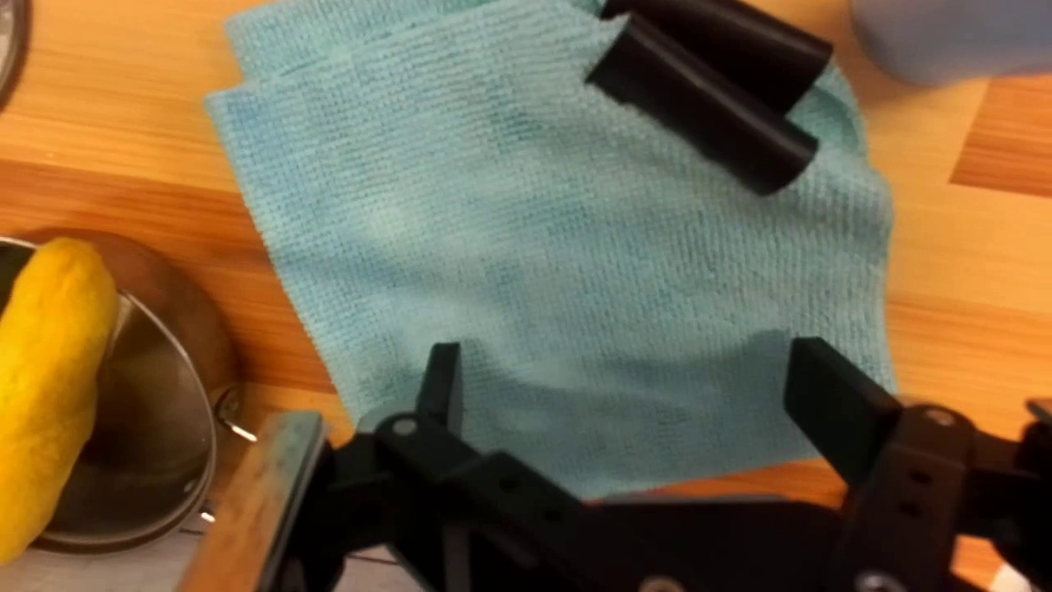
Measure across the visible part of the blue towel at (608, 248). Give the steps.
True size ≈ 15.9 cm
Opposite edges: (268, 248), (886, 248)
Size in the image = 886 - 268 = 618 px
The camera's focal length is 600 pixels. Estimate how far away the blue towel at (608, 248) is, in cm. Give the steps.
Depth = focal length · true size / size in the image = 600 · 15.9 / 618 = 15.4 cm
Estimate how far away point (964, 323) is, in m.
0.176
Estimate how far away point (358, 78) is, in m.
0.150
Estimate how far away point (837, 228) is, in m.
0.149
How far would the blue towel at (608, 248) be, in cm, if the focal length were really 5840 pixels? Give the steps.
Depth = focal length · true size / size in the image = 5840 · 15.9 / 618 = 150.3 cm
